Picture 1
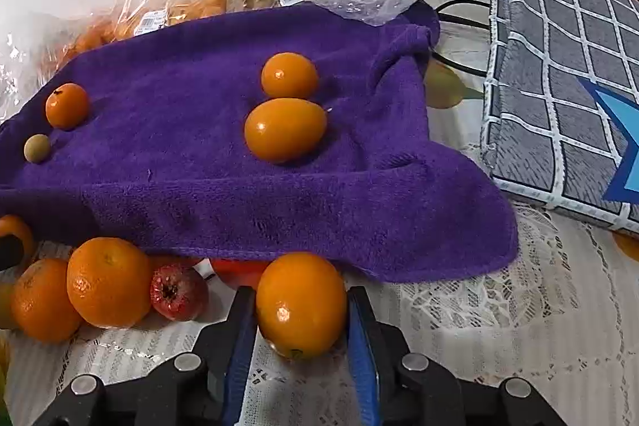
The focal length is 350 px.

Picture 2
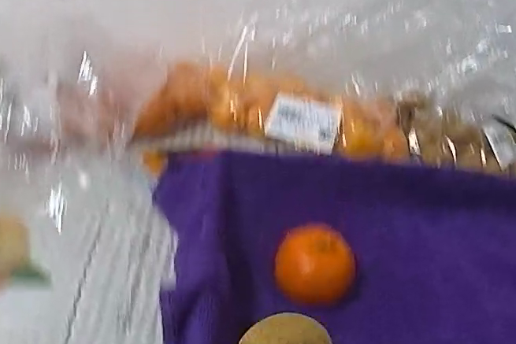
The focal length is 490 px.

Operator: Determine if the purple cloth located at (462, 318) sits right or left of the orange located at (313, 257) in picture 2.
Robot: right
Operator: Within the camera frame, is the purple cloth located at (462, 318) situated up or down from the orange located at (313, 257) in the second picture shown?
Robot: down
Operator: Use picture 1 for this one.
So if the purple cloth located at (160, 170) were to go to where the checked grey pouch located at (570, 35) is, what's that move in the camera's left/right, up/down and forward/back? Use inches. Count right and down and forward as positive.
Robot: 11.3, -4.3, -0.5
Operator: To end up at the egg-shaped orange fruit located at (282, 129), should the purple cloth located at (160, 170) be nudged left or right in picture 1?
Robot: right
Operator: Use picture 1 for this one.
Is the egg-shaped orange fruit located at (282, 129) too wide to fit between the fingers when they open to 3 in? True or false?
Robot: False
